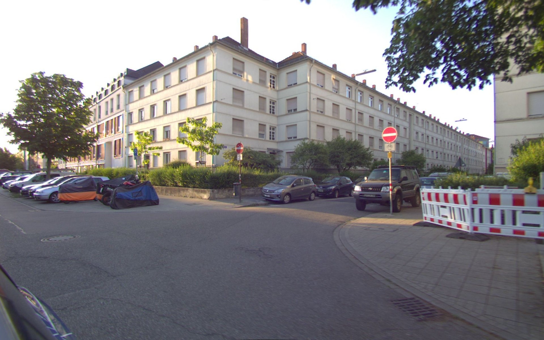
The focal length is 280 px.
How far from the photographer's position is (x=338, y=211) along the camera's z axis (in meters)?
11.9

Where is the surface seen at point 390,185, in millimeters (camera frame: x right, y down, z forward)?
(4954, 640, 11405)

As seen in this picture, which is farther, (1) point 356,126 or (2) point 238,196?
(1) point 356,126

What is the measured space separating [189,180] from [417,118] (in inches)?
2132

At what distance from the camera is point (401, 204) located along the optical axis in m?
11.9

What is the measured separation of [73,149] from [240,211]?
61.6ft

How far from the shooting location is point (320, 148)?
24.3 m

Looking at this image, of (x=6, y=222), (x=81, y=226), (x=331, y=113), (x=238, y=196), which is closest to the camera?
(x=81, y=226)

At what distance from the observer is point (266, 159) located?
2348 centimetres

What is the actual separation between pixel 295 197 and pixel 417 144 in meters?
49.6

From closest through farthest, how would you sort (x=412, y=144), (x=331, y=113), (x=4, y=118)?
1. (x=4, y=118)
2. (x=331, y=113)
3. (x=412, y=144)

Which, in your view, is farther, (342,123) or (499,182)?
(342,123)

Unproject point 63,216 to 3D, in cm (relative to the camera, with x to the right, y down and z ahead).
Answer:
(-766, 172, 1060)

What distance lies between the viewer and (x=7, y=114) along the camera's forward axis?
781 inches

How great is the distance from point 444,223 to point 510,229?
5.85 ft

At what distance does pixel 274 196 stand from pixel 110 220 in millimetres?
8219

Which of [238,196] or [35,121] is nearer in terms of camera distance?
[238,196]

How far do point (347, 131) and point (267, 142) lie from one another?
11614mm

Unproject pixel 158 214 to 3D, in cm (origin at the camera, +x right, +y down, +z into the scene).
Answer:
(-424, 170, 1100)

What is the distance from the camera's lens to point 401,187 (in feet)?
39.1

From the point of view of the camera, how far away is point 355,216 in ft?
34.8

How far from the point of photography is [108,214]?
1108 cm

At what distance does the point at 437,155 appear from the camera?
67219 millimetres
